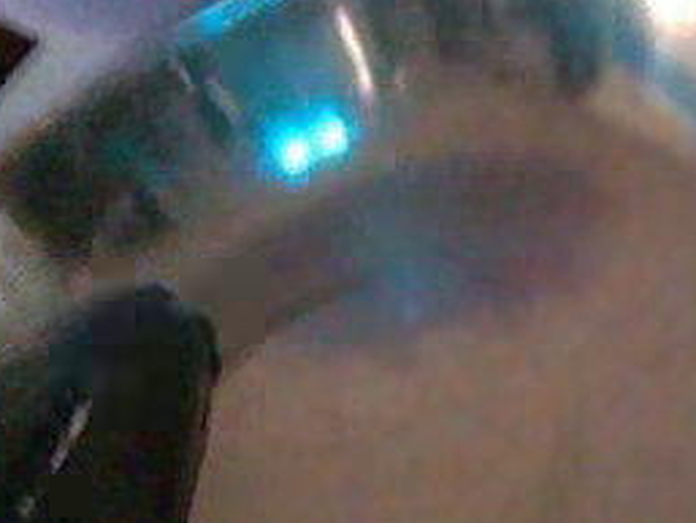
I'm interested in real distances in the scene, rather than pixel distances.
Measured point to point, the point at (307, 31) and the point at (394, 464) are 7.3 cm apart.
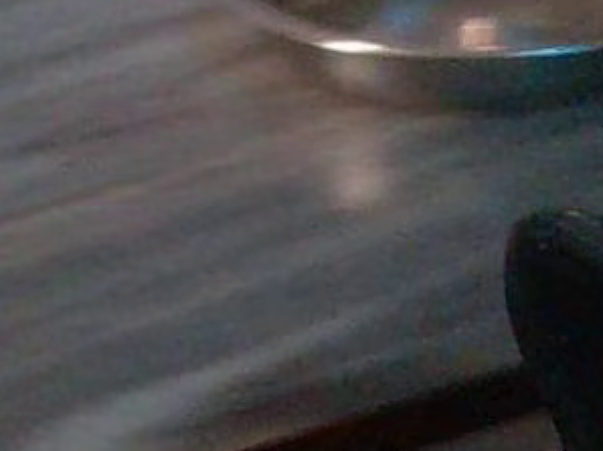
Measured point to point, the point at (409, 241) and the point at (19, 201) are 10.0 cm apart.
